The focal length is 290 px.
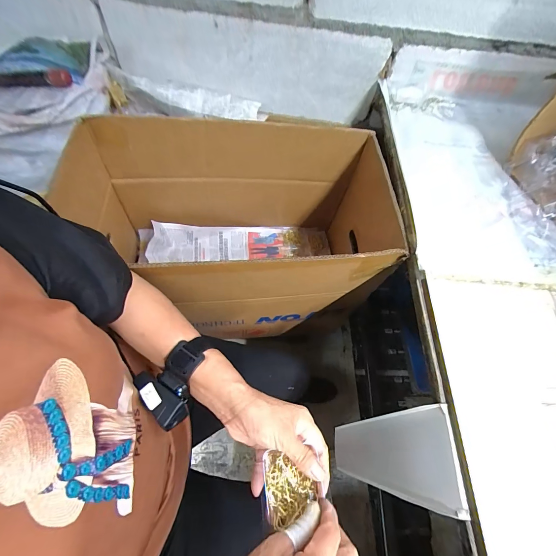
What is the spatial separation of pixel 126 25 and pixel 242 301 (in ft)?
2.01

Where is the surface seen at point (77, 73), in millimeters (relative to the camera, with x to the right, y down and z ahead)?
(-384, -392, 560)

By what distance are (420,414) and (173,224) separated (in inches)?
28.13

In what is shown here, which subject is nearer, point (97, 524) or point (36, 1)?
point (97, 524)

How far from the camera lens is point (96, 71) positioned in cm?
56.4

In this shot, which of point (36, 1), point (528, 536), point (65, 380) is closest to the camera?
point (65, 380)

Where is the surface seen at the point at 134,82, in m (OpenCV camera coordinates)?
(-0.305, -0.417, 0.622)

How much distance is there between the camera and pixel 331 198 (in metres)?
0.81

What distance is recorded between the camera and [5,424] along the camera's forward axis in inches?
7.27

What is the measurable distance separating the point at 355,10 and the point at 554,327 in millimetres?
637

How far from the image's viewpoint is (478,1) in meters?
0.54

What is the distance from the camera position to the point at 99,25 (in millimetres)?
593

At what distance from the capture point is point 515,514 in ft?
1.09

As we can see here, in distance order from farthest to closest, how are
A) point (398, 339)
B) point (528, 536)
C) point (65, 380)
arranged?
point (398, 339)
point (528, 536)
point (65, 380)

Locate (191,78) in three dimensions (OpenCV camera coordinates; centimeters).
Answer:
(-19.6, -45.5, 66.4)

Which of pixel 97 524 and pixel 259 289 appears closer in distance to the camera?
pixel 97 524

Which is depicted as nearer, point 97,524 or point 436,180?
point 97,524

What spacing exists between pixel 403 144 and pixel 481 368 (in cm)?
44.9

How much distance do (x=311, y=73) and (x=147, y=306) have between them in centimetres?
61.3

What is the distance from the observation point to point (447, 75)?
25.33 inches

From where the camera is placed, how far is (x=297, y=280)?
20.79 inches

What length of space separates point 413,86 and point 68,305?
30.87 inches

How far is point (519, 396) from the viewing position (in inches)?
15.32
